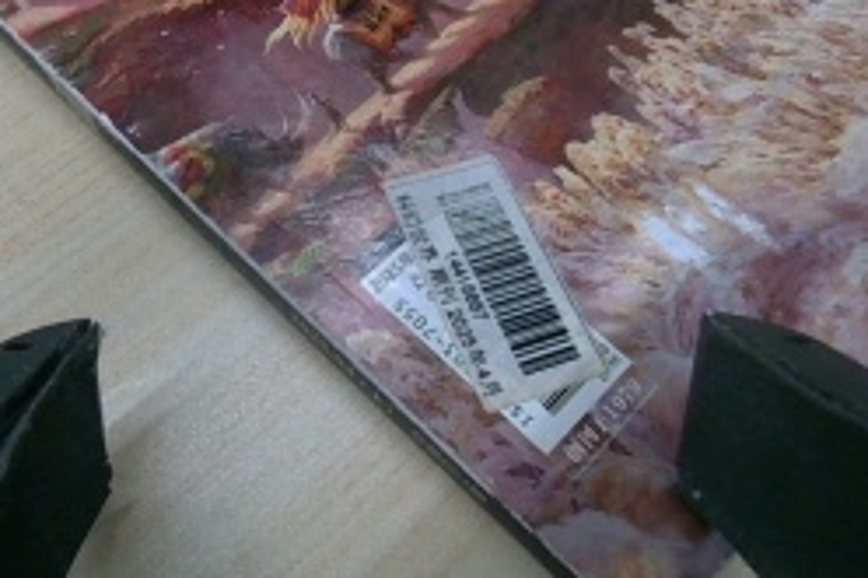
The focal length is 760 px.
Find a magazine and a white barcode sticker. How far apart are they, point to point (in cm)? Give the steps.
Magazine: at (540, 120), depth ≈ 12.7 cm
White barcode sticker: at (516, 327), depth ≈ 11.1 cm
Difference across the image ≈ 3.5 cm
Depth difference = 12.7 − 11.1 = 1.6 cm
Distance = √(difference across the image² + depth difference²) = √(3.5² + 1.6²) = 3.8 cm
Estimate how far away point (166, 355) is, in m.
0.113
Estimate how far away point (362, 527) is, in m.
0.102
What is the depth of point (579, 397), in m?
0.107
